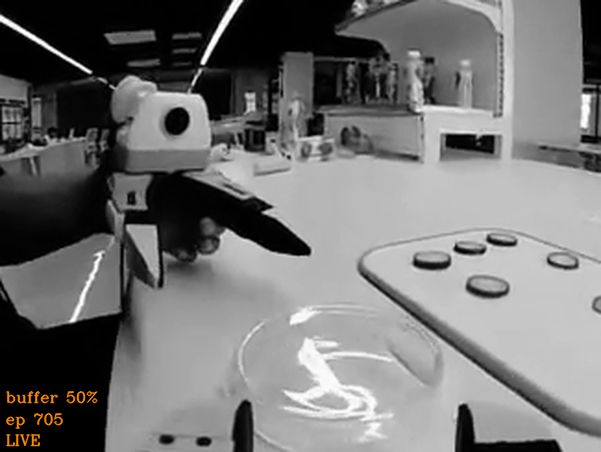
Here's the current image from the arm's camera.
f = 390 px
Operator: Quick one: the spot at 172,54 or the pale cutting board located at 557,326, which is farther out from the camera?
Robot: spot at 172,54
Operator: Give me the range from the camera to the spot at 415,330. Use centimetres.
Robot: 23.4
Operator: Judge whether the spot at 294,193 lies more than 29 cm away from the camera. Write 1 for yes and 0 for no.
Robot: 1
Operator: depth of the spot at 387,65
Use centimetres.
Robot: 127.2
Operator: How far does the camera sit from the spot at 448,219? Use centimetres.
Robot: 47.2
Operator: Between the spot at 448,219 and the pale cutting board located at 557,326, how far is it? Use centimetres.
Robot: 28.0
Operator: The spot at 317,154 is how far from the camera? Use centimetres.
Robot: 116.6
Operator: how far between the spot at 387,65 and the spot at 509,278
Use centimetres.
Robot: 117.4
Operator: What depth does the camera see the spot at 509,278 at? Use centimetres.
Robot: 27.9
